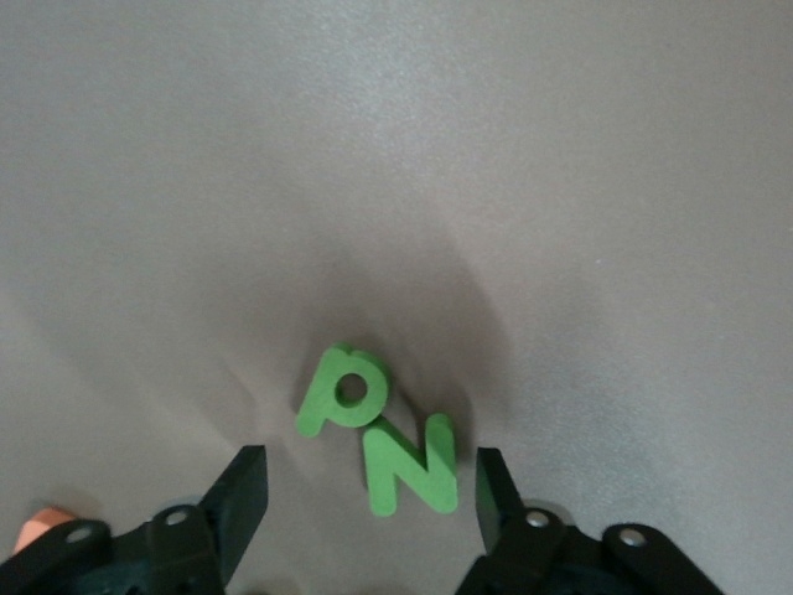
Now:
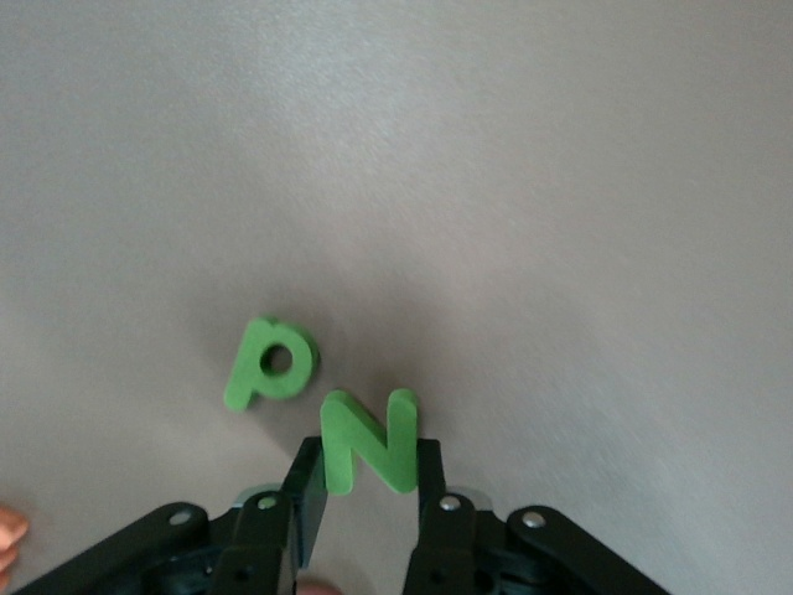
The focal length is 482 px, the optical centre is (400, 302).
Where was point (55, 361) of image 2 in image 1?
[125, 377]
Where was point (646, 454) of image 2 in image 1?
[714, 497]
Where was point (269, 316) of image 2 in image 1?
[343, 344]
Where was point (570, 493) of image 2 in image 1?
hidden
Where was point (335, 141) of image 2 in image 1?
[421, 171]
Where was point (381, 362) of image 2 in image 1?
[453, 394]
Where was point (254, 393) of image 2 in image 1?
[326, 421]
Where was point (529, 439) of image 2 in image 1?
[597, 476]
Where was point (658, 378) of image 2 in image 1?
[734, 423]
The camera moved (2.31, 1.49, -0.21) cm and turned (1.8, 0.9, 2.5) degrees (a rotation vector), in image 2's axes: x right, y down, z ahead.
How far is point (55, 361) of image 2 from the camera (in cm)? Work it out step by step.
Match in image 1: (125, 377)
Lens distortion: small
With the camera's turn undone = (125, 377) rotated by (-1.8, -0.9, -2.5) degrees = (117, 406)
Parallax in x = 117 - 55 = 62 px
Pixels from centre = 117 - 400 = -283 px
Depth = (focal length · move right - pixels from centre · move ahead) / parallax = (482 · 2.31 - (-283) · (-0.21)) / 62 = (1113.42 - 59.43) / 62 = 1053.99 / 62 = 17.0 cm
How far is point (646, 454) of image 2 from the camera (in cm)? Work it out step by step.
Match in image 1: (714, 497)
Lens distortion: small
With the camera's turn undone = (714, 497) rotated by (-1.8, -0.9, -2.5) degrees = (716, 499)
Parallax in x = 716 - 646 = 70 px
Pixels from centre = 716 - 400 = 316 px
Depth = (focal length · move right - pixels from centre · move ahead) / parallax = (482 · 2.31 - 316 · (-0.21)) / 70 = (1113.42 - (-66.36)) / 70 = 1179.78 / 70 = 16.9 cm
